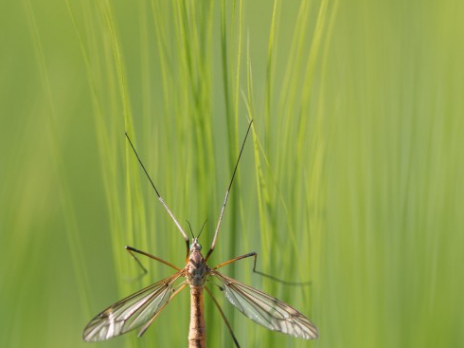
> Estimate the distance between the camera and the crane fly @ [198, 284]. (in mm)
198 mm
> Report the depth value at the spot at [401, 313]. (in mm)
191 mm
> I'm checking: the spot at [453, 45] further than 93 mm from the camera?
Yes
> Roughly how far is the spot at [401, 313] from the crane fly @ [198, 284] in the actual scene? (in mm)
32 mm
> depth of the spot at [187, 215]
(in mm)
169 mm
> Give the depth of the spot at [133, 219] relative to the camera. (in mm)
169 mm
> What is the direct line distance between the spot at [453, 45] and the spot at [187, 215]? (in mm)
50 mm
